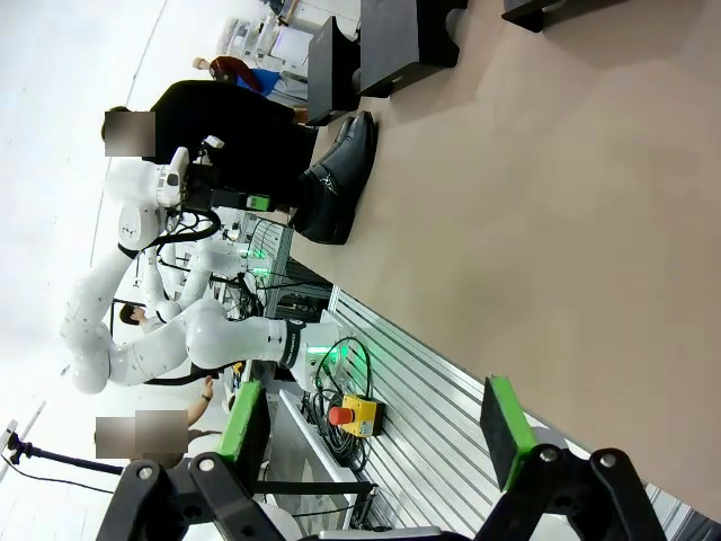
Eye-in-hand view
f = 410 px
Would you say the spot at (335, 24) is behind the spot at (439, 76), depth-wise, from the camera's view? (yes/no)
yes
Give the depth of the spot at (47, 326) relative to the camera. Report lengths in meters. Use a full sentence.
Looking through the camera, the spot at (47, 326) is about 4.40 m away.
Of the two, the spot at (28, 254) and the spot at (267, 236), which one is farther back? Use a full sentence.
Comparing the spot at (267, 236) and the spot at (28, 254), the more distant object is the spot at (28, 254).
